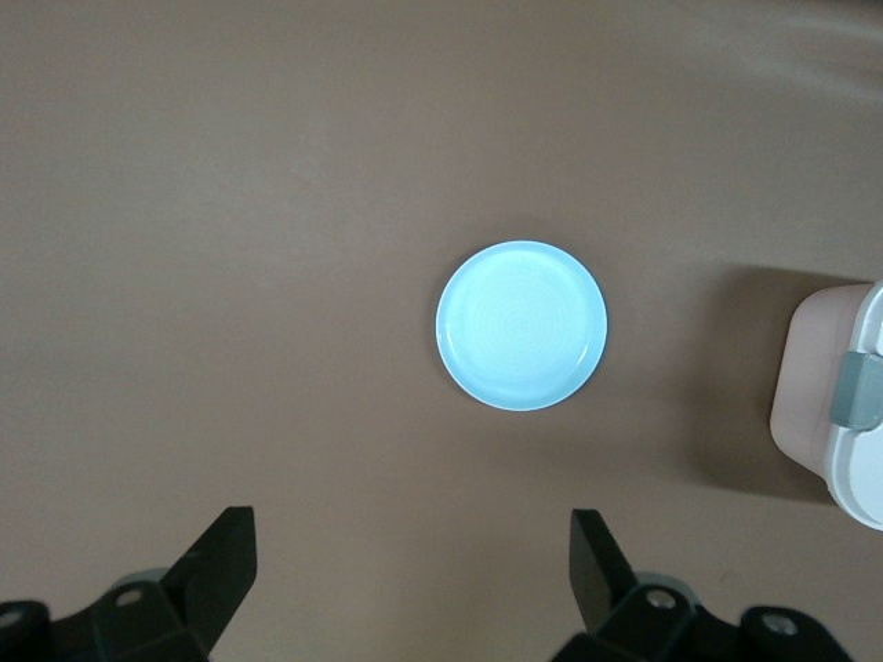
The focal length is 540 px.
**Question:** What's the distance from my viewpoint to the handle at [845, 400]? Answer in a sentence.
**Answer:** The depth of the handle at [845, 400] is 45.3 centimetres.

**Question:** Would the light blue plate at [523, 327] go between two walls 27 centimetres apart? Yes or no?
**Answer:** Yes.

**Question:** So how far away from us is the light blue plate at [523, 327] in this picture? Answer in a sentence.
**Answer:** The light blue plate at [523, 327] has a depth from the camera of 59.2 centimetres.

